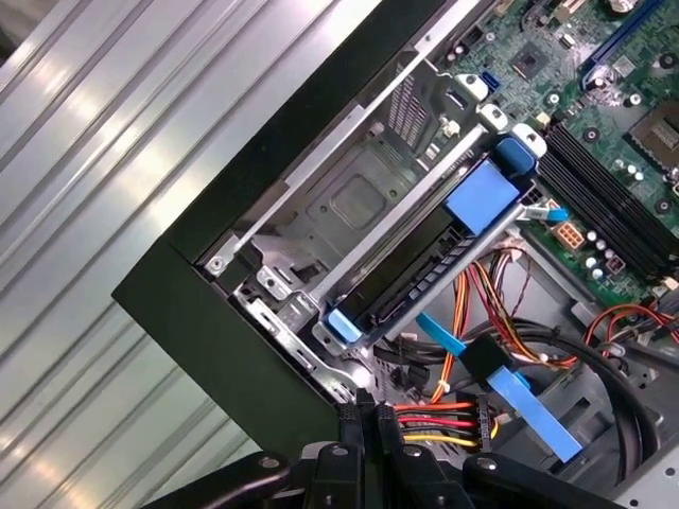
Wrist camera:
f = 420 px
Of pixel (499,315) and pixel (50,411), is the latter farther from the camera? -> yep
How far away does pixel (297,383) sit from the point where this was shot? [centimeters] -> 17.5 centimeters
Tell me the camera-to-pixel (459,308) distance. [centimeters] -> 28.3 centimeters
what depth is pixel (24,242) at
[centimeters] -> 36.7 centimeters
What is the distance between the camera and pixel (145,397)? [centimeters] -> 36.6 centimeters
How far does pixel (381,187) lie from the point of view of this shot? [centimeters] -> 33.8 centimeters
